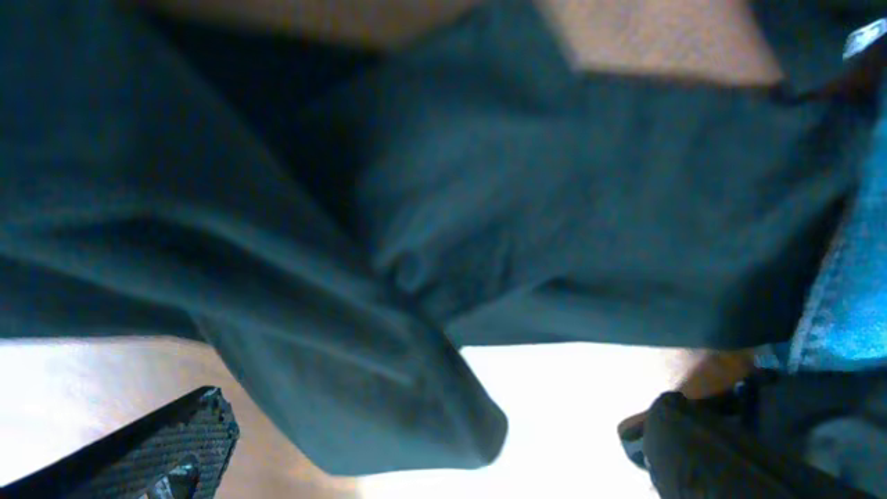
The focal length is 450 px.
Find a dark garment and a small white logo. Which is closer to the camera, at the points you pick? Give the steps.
Dark garment: at (485, 198), depth ≈ 23.6 cm
Small white logo: at (864, 36), depth ≈ 20.9 cm
Compare the depths: 20.9 < 23.6
Answer: small white logo
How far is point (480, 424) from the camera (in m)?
0.277
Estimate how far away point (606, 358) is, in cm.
28.4
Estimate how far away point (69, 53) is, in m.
0.193
